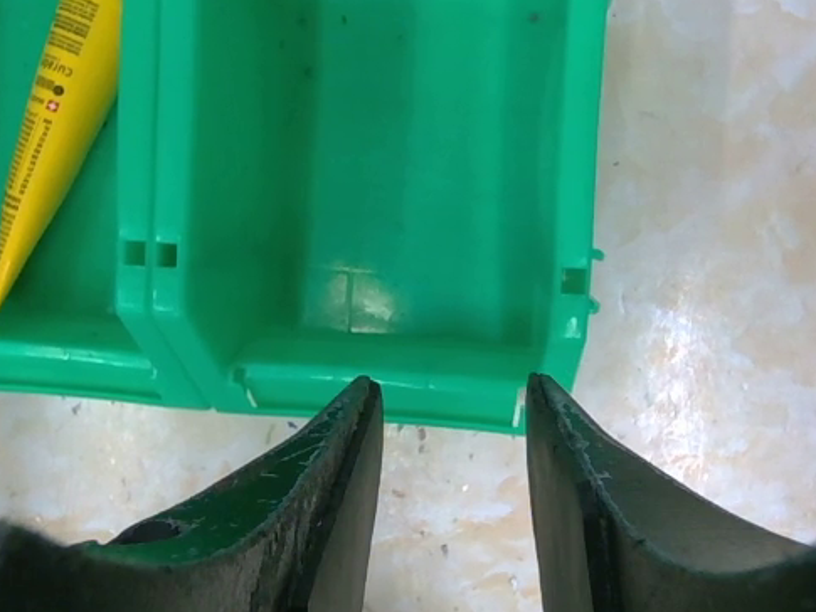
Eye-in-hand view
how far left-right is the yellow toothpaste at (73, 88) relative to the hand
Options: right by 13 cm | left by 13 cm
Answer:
left by 13 cm
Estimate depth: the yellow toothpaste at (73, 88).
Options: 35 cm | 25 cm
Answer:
25 cm
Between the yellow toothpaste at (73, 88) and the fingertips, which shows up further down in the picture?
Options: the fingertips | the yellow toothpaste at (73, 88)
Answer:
the fingertips
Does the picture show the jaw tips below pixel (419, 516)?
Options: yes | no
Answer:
no
